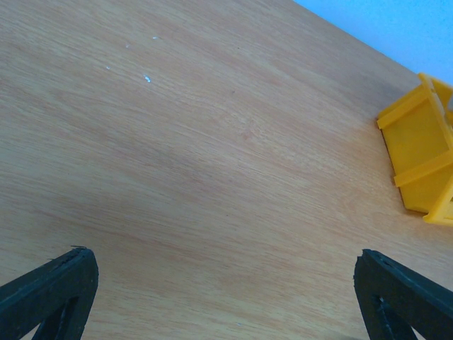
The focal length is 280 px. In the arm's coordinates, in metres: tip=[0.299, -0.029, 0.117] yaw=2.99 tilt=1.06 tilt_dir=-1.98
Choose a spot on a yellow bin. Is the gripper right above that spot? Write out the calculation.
Yellow bin: pixel (415, 124)
Spot straight below the gripper: (156, 298)
Error right in the picture ≈ 0.274 m
Error up in the picture ≈ 0.202 m
Picture right, in the arm's axes = (cos(yaw), sin(yaw)) = (cos(2.99), sin(2.99)) = (-0.989, 0.151)
Picture up, in the arm's axes = (-sin(yaw), cos(yaw)) = (-0.151, -0.989)
Move = error right * picture right + error up * picture up = 0.274 * (-0.989, 0.151) + 0.202 * (-0.151, -0.989) = (-0.301, -0.158) m
New position = tip + move = (0.299, -0.029) + (-0.301, -0.158) = (-0.002, -0.187) m
Length of the move = sqrt((-0.301)^2 + (-0.158)^2) = 0.340 m
Lined up (within 0.02 m)? 0.340 >= 0.02, so no
